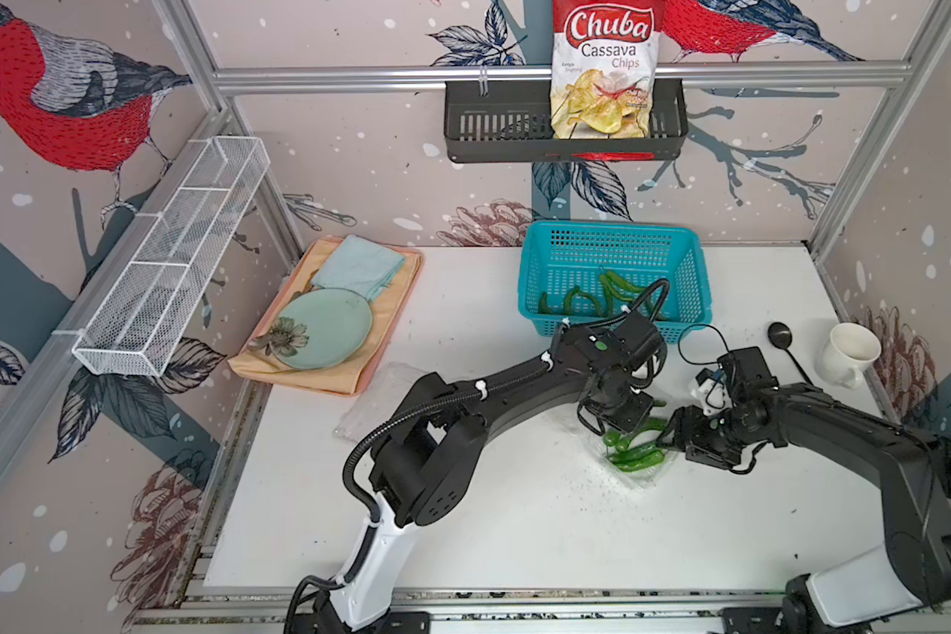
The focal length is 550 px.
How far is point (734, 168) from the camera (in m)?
1.128
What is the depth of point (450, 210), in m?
1.200
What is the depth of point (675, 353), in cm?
82.3
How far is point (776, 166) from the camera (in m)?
1.111
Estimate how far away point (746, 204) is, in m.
1.197
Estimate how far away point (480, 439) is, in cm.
50.5
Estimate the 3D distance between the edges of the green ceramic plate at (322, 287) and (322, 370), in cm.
19.2
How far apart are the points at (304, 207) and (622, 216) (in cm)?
69.4
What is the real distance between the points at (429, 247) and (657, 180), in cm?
52.5
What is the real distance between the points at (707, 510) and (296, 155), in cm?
98.7
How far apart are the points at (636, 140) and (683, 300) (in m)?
0.354
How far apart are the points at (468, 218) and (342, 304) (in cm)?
32.5
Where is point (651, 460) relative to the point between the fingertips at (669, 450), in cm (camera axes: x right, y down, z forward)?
-3.4, 1.2, -1.8
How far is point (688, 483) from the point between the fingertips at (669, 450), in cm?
6.0
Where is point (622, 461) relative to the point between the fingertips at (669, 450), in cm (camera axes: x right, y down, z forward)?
-8.0, 1.6, -0.9
